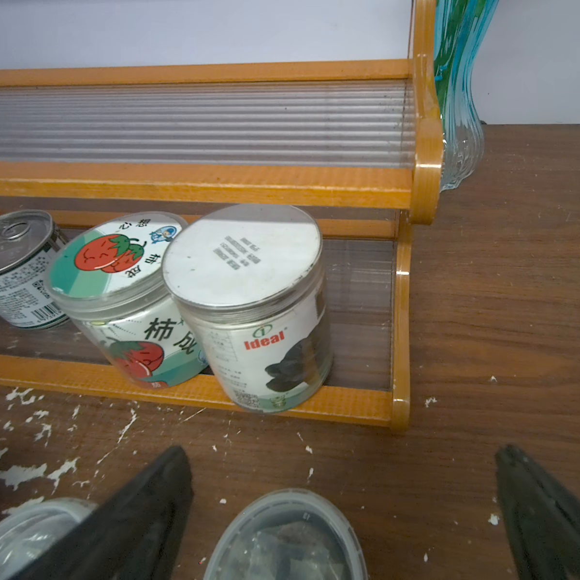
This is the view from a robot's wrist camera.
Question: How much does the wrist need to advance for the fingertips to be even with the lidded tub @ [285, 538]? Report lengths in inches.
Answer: 0.8 inches

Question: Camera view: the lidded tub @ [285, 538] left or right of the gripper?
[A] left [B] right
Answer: A

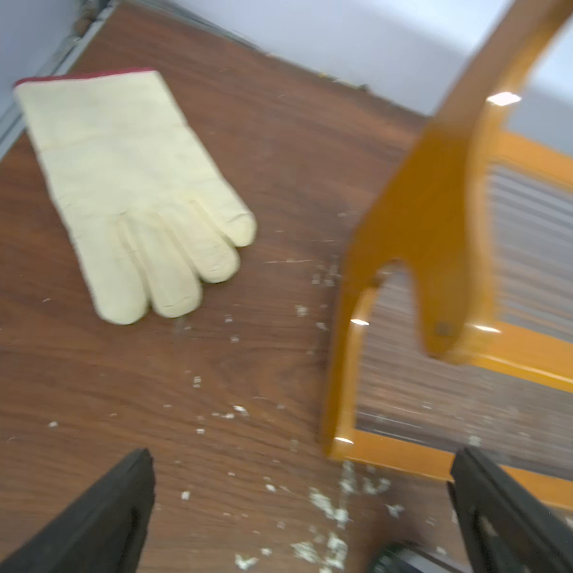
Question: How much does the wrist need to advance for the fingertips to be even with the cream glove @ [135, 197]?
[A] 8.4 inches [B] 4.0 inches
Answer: A

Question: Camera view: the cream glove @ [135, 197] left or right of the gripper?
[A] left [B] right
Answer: A

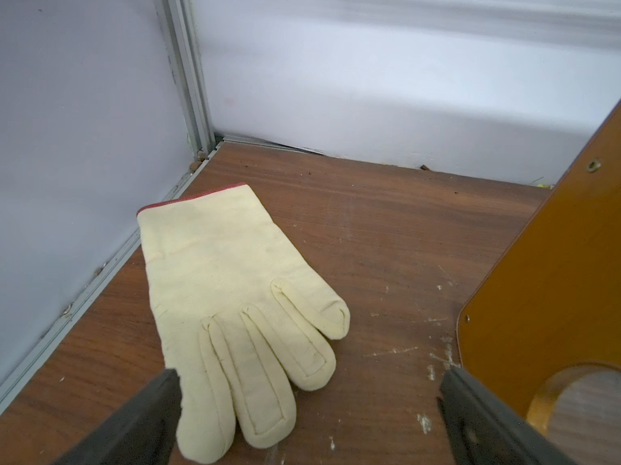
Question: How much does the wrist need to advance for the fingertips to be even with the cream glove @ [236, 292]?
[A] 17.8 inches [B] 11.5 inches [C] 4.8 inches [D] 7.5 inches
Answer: C

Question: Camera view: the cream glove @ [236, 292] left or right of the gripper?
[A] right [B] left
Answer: B

